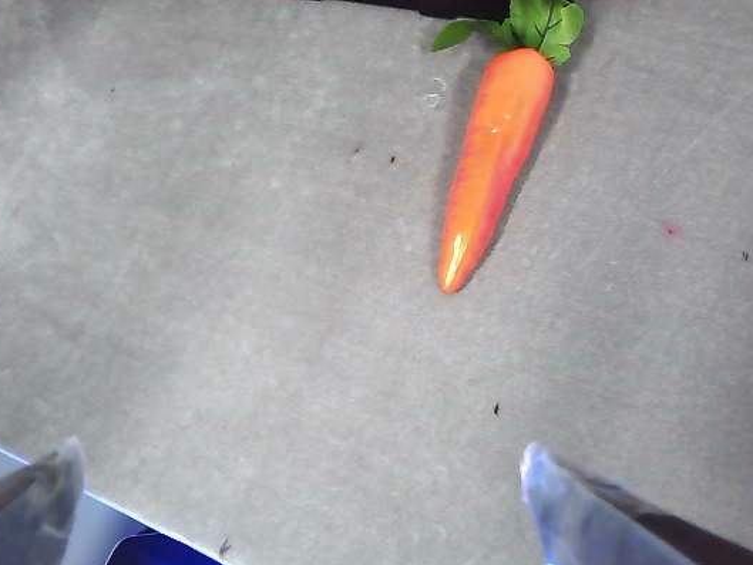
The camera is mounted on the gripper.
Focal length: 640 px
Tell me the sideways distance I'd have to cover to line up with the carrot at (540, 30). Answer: That's 13cm to the right.
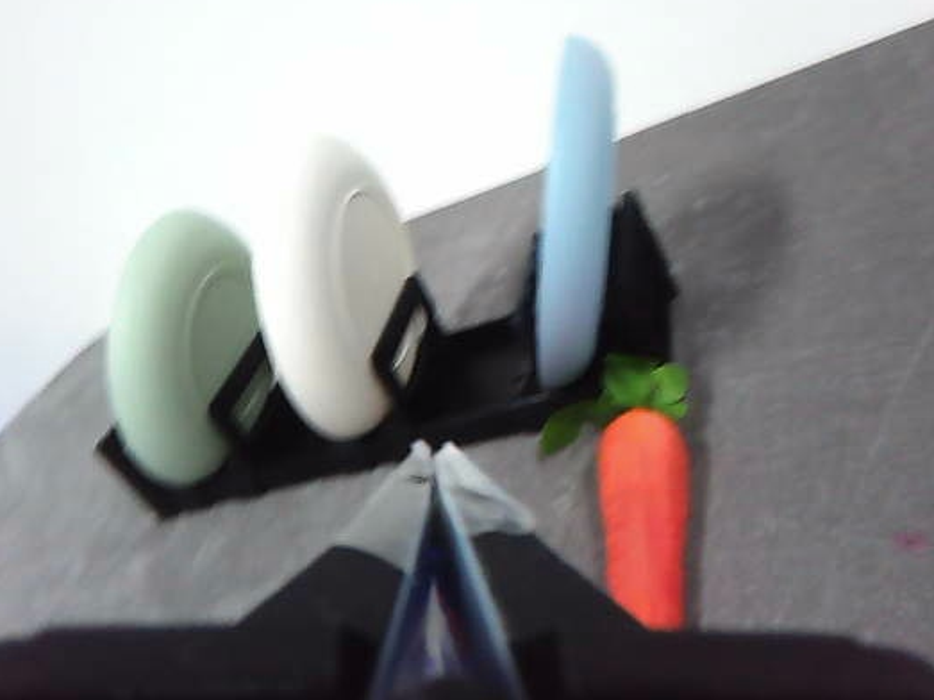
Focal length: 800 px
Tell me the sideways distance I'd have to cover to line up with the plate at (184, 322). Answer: That's 16cm to the left.
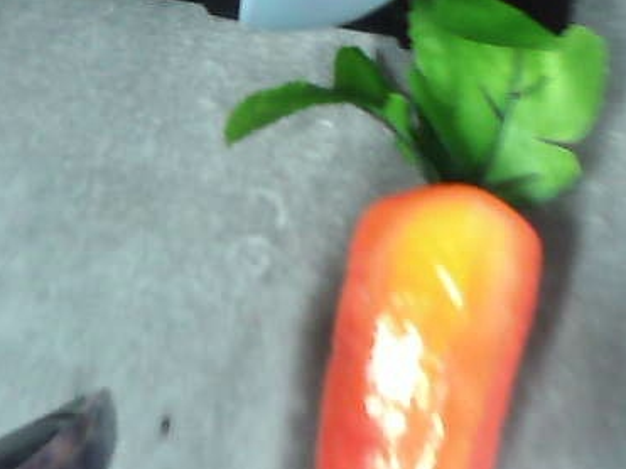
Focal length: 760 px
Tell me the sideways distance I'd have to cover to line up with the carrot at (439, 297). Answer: That's 1cm to the right.
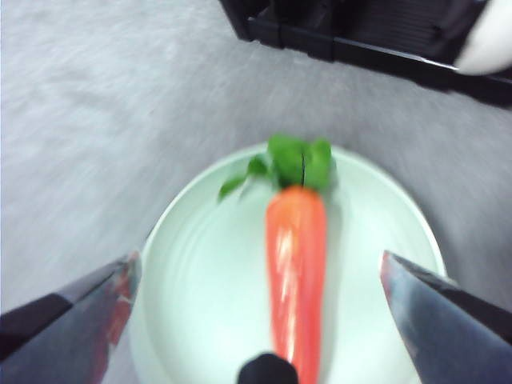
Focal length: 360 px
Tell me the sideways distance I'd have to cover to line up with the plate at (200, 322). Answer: That's 4cm to the left.
